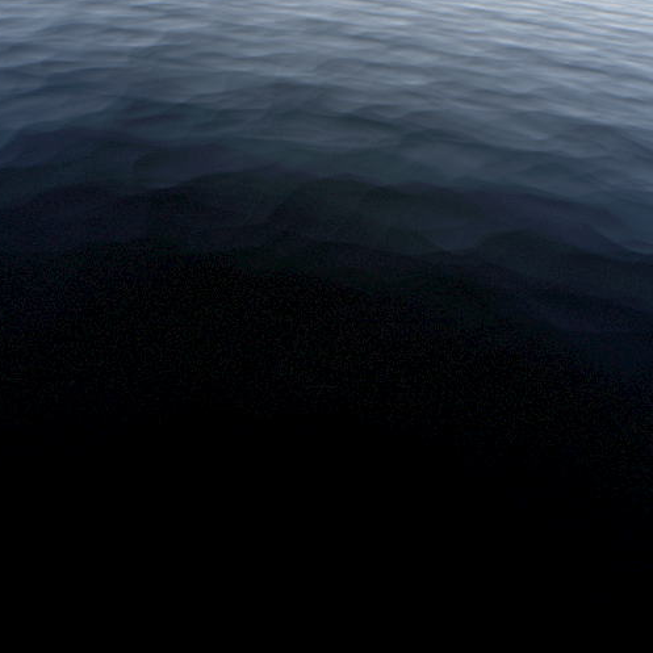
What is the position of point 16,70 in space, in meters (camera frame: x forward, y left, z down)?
(23.71, 18.08, -14.95)

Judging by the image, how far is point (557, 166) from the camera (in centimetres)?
2265

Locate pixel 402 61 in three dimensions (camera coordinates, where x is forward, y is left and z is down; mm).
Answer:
(34007, -6130, -21690)

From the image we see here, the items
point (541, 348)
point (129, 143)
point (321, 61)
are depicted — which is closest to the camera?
point (541, 348)

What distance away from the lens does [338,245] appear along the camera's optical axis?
15.4m

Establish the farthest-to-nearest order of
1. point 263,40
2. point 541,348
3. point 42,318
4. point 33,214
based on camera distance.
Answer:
point 263,40 > point 33,214 > point 541,348 > point 42,318

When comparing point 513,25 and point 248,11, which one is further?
point 513,25

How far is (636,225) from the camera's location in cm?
1904

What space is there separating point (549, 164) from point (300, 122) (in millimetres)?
13660

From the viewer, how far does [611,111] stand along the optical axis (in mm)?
30540

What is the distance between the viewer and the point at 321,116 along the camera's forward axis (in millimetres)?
23941

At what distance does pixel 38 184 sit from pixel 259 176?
28.3 ft

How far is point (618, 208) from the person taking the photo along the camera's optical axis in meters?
20.0

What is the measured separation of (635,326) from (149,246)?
1649 cm

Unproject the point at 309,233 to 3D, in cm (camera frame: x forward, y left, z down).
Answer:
(1573, 68, -354)

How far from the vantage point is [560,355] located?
12.8 m

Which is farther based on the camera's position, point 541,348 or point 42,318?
point 541,348

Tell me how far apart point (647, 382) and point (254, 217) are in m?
13.9

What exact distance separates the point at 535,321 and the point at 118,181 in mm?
16468

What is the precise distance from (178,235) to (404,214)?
9.01m

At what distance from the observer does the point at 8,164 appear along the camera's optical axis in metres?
16.7

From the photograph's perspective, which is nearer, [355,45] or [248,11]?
[355,45]

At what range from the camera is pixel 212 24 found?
3578cm
